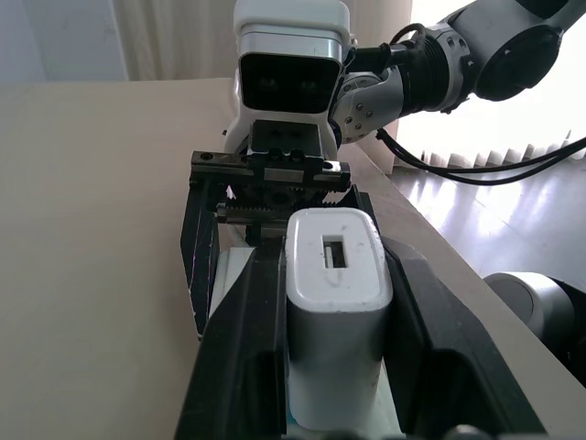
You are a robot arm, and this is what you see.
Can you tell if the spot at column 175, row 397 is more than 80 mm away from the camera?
Yes
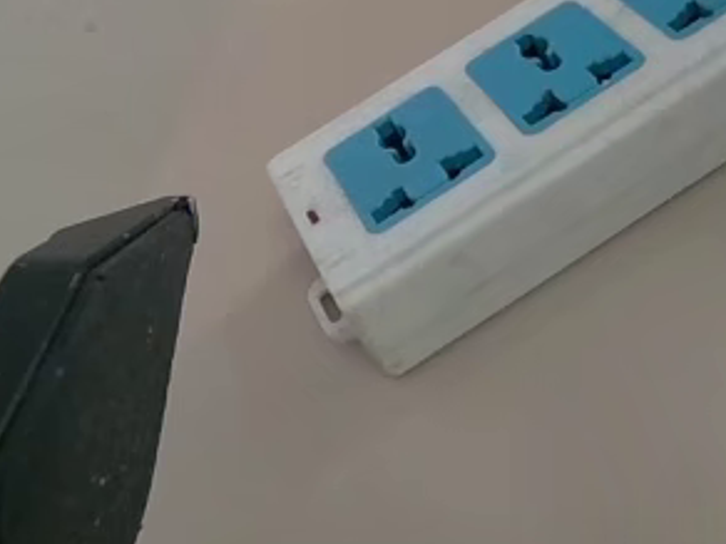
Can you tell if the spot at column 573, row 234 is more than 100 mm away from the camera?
Yes
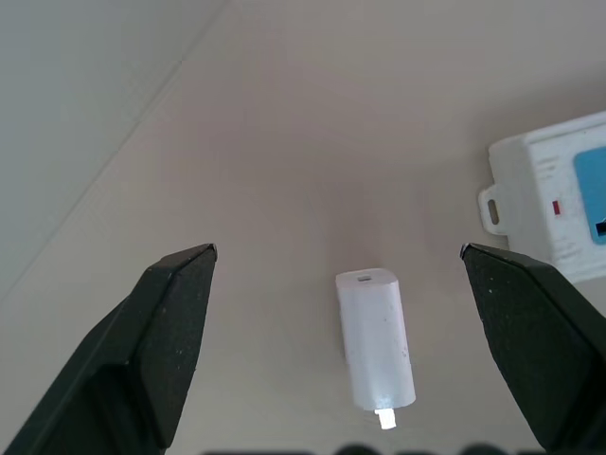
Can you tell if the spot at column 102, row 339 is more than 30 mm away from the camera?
Yes
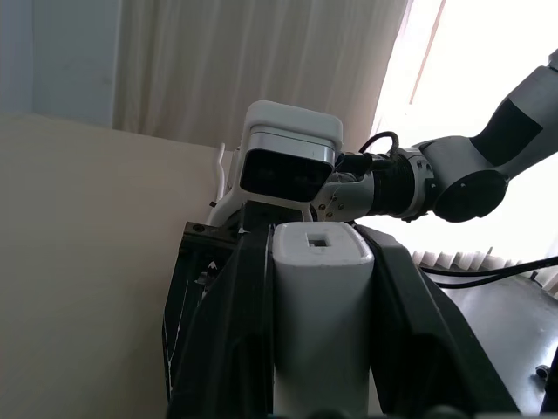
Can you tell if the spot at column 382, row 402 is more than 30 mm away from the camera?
Yes
